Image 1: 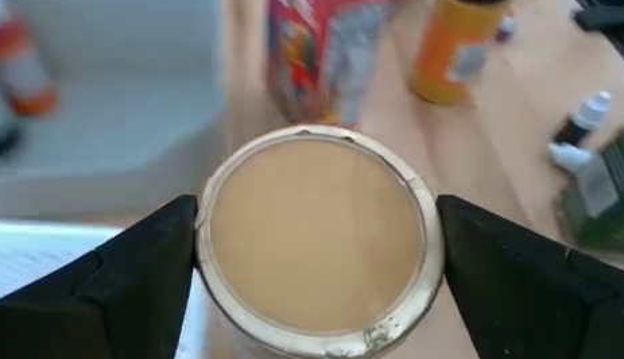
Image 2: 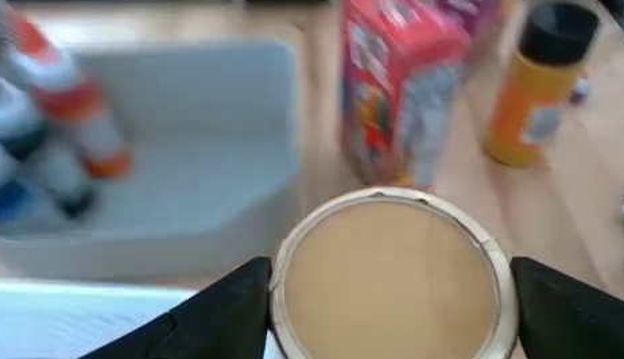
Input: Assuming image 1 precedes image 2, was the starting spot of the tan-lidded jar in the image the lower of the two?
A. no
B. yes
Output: A
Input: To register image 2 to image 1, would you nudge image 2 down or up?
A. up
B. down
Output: A
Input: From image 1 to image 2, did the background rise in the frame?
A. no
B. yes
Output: A
